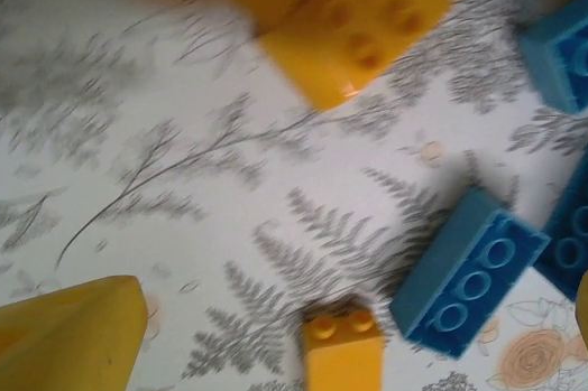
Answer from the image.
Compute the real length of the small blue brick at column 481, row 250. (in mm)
Approx. 63 millimeters.
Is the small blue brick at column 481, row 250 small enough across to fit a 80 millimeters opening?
Yes.
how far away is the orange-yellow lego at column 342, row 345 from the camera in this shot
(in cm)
Approx. 17.2 centimeters.
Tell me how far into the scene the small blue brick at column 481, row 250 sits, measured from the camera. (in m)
Approx. 0.168 meters.
